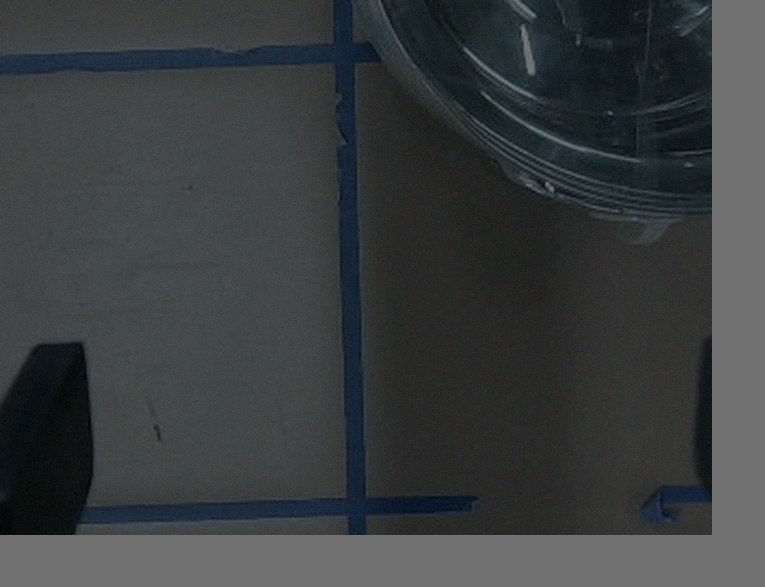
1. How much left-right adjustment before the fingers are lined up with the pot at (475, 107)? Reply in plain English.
1.5 in right to line up with the pot at (475, 107).
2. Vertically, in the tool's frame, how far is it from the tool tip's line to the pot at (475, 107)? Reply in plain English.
Go 0.1 in up.
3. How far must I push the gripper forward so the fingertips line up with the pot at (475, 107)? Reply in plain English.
8.1 in ahead.
